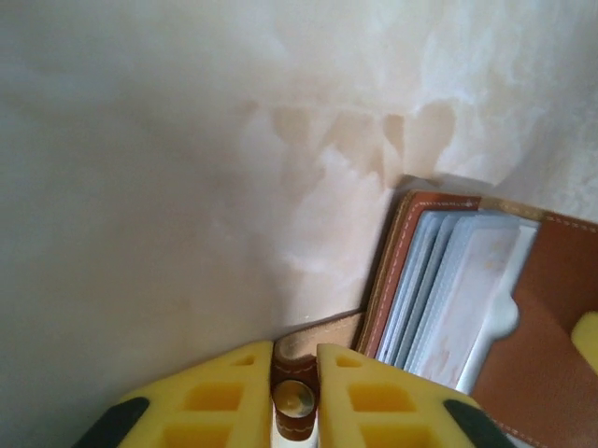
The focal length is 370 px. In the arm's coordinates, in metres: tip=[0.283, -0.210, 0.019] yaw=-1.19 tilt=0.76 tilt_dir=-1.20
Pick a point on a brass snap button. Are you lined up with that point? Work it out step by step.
Brass snap button: at (293, 399)
Going straight down, the gripper lands at: (283, 351)
Offset right in the picture ≈ -0.009 m, ignoring height (the point only appears right of the landing spot because of the viewpoint)
Offset up in the picture ≈ 0.002 m
Picture right, in the arm's axes = (cos(yaw), sin(yaw)) = (cos(-1.19), sin(-1.19)) = (0.372, -0.928)
Picture up, in the arm's axes = (-sin(yaw), cos(yaw)) = (0.928, 0.372)
Move = offset right × picture right + offset up × picture up = -0.009 × (0.372, -0.928) + 0.002 × (0.928, 0.372) = (-0.001, 0.009) m
Goal = tip + move = (0.283, -0.210) + (-0.001, 0.009) = (0.282, -0.201) m
Length of the move = √((-0.001)² + 0.009²) = 0.009 m
Lined up (within 0.02 m)? 0.009 < 0.02, so yes
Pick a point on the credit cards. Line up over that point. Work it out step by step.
Credit cards: at (457, 303)
Going straight down, the gripper lands at: (283, 351)
Offset right in the picture ≈ 0.069 m
Offset up in the picture ≈ -0.011 m, ignoring height (the point only appears above the landing spot because of the viewpoint)
Picture right, in the arm's axes = (cos(yaw), sin(yaw)) = (cos(-1.19), sin(-1.19)) = (0.372, -0.928)
Picture up, in the arm's axes = (-sin(yaw), cos(yaw)) = (0.928, 0.372)
Move = offset right × picture right + offset up × picture up = 0.069 × (0.372, -0.928) + (-0.011) × (0.928, 0.372) = (0.015, -0.068) m
Goal = tip + move = (0.283, -0.210) + (0.015, -0.068) = (0.298, -0.278) m
Length of the move = √(0.015² + (-0.068)²) = 0.070 m
Lined up already (within 0.02 m)? 0.070 ≥ 0.02, so no
